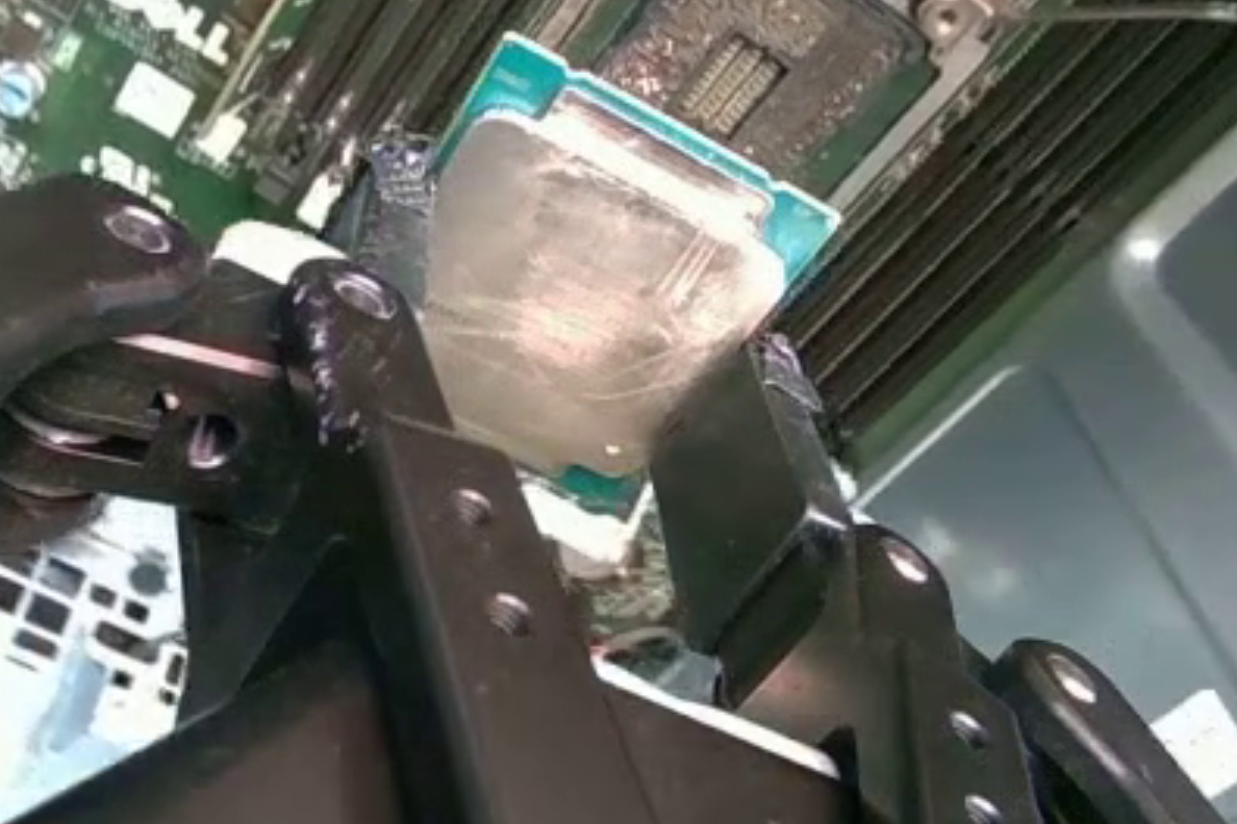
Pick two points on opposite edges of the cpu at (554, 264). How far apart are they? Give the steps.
True size ~ 4.0 cm
Edge pixels: (428, 189), (714, 360)
Apparent size = sqrt((714 - 428)**2 + (360 - 189)**2) = 333 px
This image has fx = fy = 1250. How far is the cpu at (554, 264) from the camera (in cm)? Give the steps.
Depth = focal length * true size / apparent size = 1250 * 4.0 / 333 = 15.0 cm
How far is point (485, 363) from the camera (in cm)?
15.1
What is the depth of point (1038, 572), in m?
0.24
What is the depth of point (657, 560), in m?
0.32
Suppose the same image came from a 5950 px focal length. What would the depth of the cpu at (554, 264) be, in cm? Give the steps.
Depth = focal length * true size / apparent size = 5950 * 4.0 / 333 = 71.5 cm
